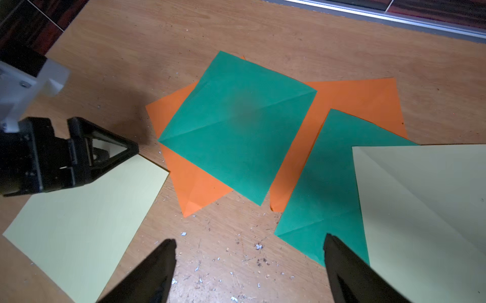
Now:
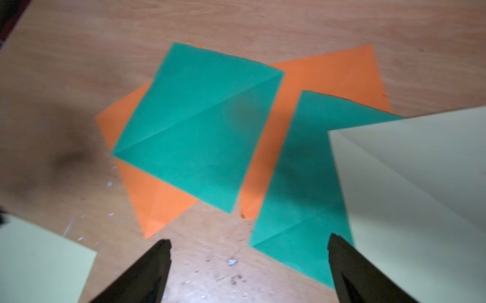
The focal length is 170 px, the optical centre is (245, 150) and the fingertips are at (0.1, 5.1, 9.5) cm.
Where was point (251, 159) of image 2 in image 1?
[282, 162]
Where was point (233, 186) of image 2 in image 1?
[264, 182]
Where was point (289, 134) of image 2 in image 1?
[317, 145]
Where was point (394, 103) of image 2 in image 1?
[411, 131]
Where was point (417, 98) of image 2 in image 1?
[431, 129]
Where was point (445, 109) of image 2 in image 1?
[454, 142]
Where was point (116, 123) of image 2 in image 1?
[164, 114]
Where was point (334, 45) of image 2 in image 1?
[362, 74]
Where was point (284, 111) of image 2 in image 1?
[314, 124]
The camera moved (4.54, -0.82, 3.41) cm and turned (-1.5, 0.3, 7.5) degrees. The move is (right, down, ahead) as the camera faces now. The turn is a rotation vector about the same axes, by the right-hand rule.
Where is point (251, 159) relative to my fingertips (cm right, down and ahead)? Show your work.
Same point in image 1: (282, 162)
Lens distortion: small
Corrected for the turn = (282, 162) rotated by (1.5, -0.3, -7.5) degrees = (282, 153)
Parallax in x = 282 - 251 = 31 px
Pixels from centre = 282 - 245 = 37 px
Depth = (focal length * move right - pixels from centre * move ahead) / parallax = (170 * 4.54 - 37 * 3.41) / 31 = (771.8 - 126.17) / 31 = 645.63 / 31 = 20.8 cm
Right of the camera = (x - centre x) * depth / focal length = (251 - 245) * 20.8 / 170 = 0.7 cm
Down from the camera = (y - centre y) * depth / focal length = (159 - 150) * 20.8 / 170 = 1.1 cm
Offset = (right, down, depth) - fingertips = (0.7, 1.1, 20.8) - (0.1, 5.1, 9.5) = (0.6, -4.0, 11.3) cm
Is that point where the fingertips would close? no
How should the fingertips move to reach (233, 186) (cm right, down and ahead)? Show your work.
Same point in image 1: (264, 182)
Lens distortion: small
Corrected for the turn = (264, 182) rotated by (1.5, -0.3, -7.5) degrees = (267, 175)
Parallax in x = 267 - 233 = 34 px
Pixels from centre = 267 - 245 = 22 px
Depth = (focal length * move right - pixels from centre * move ahead) / parallax = (170 * 4.54 - 22 * 3.41) / 34 = (771.8 - 75.02) / 34 = 696.78 / 34 = 20.5 cm
Right of the camera: about -1.5 cm
Down from the camera: about 4.1 cm
Offset = (right, down, depth) - fingertips = (-1.5, 4.1, 20.5) - (0.1, 5.1, 9.5) = (-1.6, -1.0, 11.0) cm
Is that point where the fingertips would close? no
